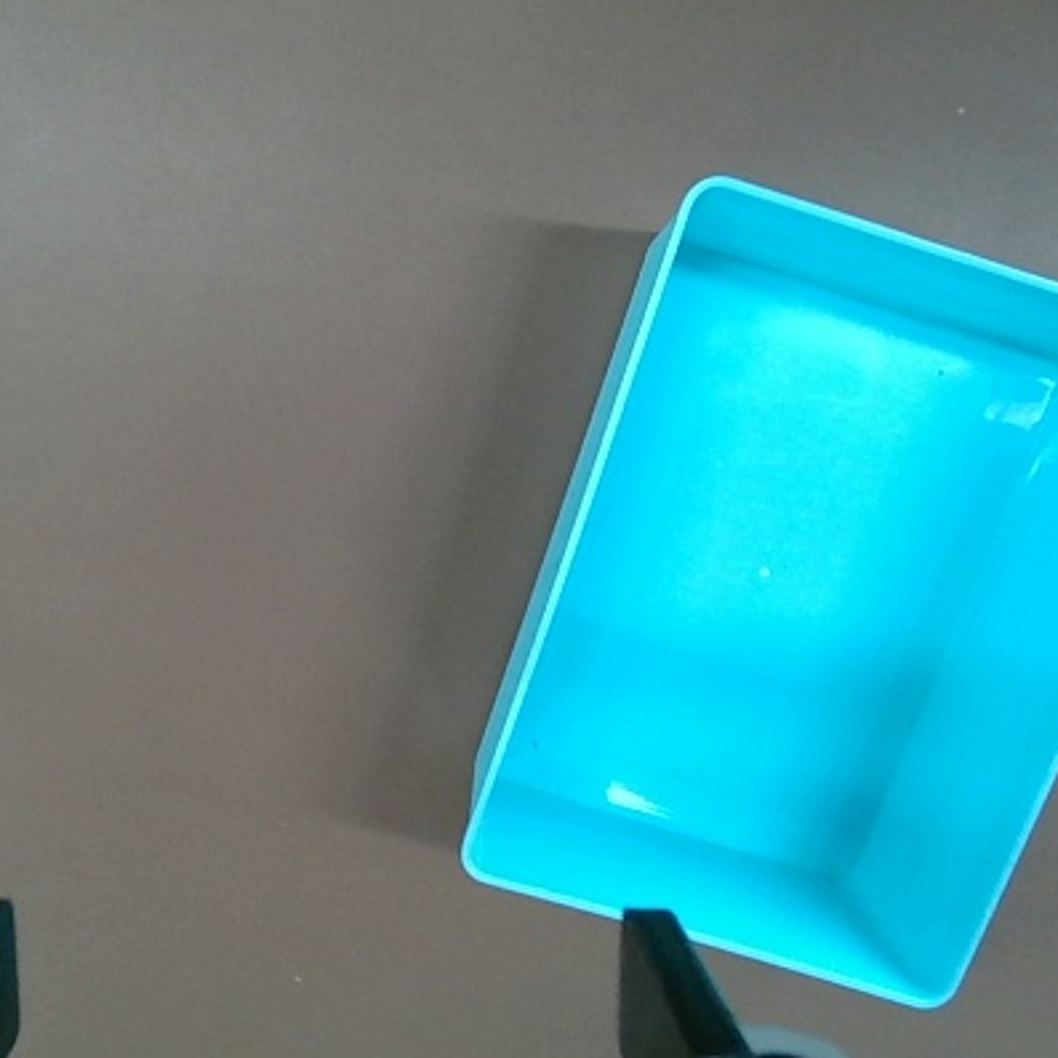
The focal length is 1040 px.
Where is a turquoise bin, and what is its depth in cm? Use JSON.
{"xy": [843, 622], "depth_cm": 54.0}
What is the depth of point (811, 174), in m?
0.501
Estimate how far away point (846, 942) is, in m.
0.501
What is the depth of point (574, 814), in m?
0.551
